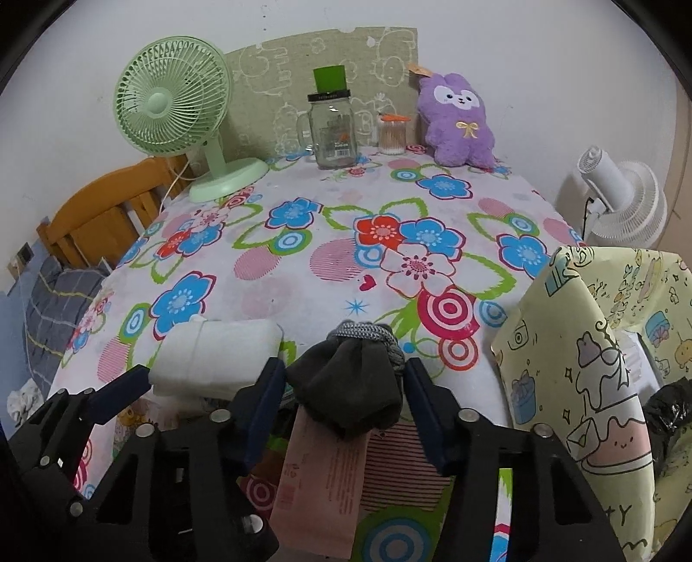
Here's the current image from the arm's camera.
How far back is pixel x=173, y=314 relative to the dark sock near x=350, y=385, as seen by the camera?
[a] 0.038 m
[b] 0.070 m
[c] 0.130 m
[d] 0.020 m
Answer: [c] 0.130 m
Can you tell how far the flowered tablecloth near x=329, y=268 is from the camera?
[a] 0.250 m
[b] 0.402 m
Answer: [a] 0.250 m
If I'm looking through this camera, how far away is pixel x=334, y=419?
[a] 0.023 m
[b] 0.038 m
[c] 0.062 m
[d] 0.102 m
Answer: [d] 0.102 m
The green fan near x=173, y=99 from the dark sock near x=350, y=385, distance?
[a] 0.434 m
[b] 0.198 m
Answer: [a] 0.434 m
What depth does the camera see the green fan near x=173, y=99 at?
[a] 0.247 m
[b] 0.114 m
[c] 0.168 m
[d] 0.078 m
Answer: [a] 0.247 m
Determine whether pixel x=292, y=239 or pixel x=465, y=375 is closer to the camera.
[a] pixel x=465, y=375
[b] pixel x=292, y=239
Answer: [a] pixel x=465, y=375
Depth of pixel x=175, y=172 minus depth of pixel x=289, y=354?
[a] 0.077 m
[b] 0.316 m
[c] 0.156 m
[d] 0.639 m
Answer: [b] 0.316 m
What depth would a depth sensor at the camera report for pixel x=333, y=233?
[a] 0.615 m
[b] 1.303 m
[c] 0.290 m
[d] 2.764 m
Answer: [c] 0.290 m
